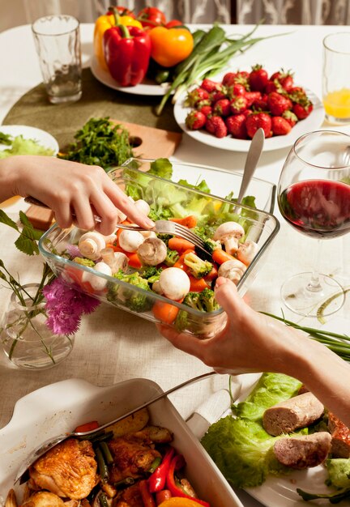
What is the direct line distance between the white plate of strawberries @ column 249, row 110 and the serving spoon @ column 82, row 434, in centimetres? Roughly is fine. 66 centimetres
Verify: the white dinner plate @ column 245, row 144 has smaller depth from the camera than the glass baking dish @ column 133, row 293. No
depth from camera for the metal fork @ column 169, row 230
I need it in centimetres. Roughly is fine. 116 centimetres
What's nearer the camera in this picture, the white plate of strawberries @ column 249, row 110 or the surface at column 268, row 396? The surface at column 268, row 396
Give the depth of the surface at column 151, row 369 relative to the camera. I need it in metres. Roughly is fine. 1.17 metres
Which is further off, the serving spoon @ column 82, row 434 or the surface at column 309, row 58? The surface at column 309, row 58
